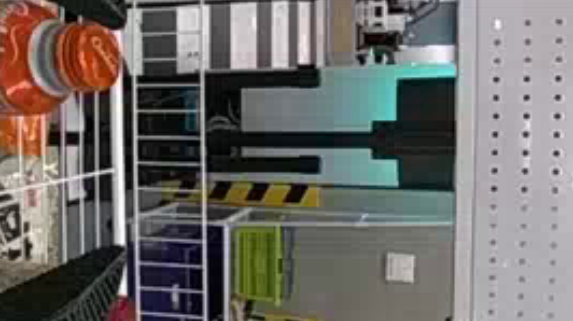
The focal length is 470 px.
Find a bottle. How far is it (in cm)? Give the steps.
Pixel: (7, 59)
Edges: (20, 1), (20, 113)
Size in pixels = 113 − 1 = 112 px
Physical size ≈ 6.1 cm
Distance from the camera = focal length × physical size / size in pixels = 470 × 6.1 / 112 = 25.6 cm
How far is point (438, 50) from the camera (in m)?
6.200
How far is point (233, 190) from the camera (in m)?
2.227
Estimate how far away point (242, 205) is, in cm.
219.8
